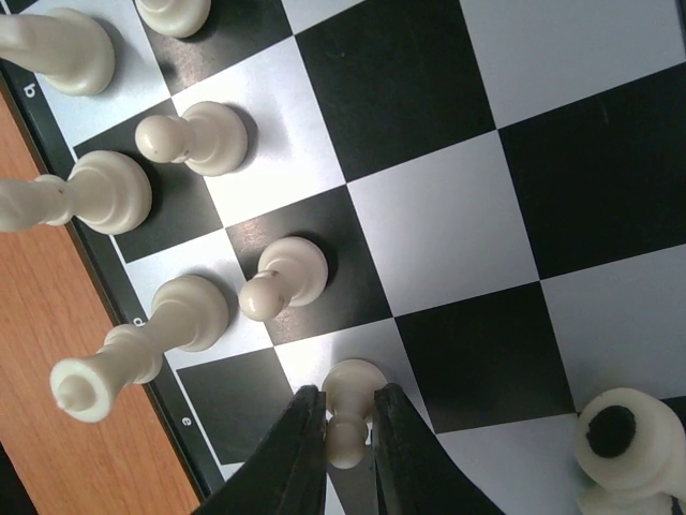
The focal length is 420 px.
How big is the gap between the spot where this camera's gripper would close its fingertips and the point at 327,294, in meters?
0.026

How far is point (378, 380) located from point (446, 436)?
0.022 meters

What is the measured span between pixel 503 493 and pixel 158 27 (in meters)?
0.130

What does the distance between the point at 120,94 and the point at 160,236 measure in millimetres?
34

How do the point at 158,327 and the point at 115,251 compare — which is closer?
the point at 158,327

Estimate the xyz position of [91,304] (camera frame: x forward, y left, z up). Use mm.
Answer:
(138, 83, -16)

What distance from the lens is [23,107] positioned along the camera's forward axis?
104 millimetres

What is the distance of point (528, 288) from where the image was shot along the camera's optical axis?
8.6 centimetres

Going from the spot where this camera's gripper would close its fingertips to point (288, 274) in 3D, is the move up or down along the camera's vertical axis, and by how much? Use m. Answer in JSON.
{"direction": "up", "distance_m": 0.030}

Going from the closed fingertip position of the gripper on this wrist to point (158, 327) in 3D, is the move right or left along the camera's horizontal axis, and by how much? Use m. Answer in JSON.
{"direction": "left", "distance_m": 0.040}

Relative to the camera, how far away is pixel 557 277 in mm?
84

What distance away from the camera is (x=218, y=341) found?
0.108 meters

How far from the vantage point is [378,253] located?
0.092m

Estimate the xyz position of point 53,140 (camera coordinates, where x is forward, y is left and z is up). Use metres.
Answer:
(0.105, 0.073, 0.029)

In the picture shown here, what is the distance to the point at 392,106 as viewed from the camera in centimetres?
8.3

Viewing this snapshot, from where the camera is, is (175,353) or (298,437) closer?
(298,437)

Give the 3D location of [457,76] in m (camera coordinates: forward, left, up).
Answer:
(0.079, -0.022, 0.034)

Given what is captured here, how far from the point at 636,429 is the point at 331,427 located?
0.185ft

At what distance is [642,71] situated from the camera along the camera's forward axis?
7.2 cm

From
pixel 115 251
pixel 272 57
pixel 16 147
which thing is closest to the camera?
pixel 272 57

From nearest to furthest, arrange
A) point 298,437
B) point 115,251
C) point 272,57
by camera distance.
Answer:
point 298,437 < point 272,57 < point 115,251

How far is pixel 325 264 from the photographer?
0.305 feet

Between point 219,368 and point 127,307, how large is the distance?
0.030m

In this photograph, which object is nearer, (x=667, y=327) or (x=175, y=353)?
(x=667, y=327)

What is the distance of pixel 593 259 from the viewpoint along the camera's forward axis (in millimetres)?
82

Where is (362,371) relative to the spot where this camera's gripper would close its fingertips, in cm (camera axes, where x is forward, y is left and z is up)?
(0.1, -0.3, 0.7)

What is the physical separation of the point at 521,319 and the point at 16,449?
0.197m
